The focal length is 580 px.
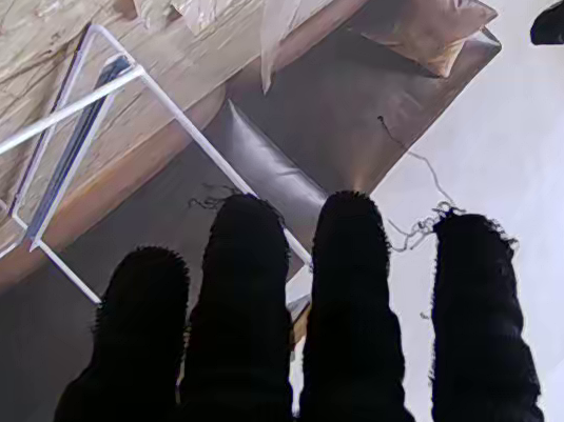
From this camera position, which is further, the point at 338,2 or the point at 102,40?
the point at 338,2

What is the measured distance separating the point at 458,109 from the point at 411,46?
0.11m

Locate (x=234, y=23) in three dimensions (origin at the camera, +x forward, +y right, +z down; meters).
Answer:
(0.479, -0.038, -0.155)

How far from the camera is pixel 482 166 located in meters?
0.77

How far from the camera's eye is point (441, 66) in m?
0.82

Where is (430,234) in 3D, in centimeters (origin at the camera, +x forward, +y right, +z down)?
(70.6, 18.6, 2.9)

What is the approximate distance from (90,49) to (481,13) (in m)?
0.76

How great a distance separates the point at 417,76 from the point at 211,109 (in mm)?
307

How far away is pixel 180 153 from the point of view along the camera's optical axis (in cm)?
64.4

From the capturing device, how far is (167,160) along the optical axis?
63.5 cm

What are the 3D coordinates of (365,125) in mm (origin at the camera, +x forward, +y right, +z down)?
(739, 109, -111)

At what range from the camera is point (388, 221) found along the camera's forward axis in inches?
27.31

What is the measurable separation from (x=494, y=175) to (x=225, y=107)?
0.38m

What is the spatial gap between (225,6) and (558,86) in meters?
0.68

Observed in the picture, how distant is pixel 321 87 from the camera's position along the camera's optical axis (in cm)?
73.9

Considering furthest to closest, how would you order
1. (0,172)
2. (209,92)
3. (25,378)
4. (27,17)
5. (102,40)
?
(209,92)
(25,378)
(0,172)
(102,40)
(27,17)

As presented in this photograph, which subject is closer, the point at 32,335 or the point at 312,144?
the point at 32,335

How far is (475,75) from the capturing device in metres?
0.83

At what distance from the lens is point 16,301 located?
54.2 centimetres

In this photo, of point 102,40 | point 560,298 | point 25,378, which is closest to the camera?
point 102,40

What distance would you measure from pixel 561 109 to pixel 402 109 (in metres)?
0.28

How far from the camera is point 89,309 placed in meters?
0.56

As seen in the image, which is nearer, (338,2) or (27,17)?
(27,17)
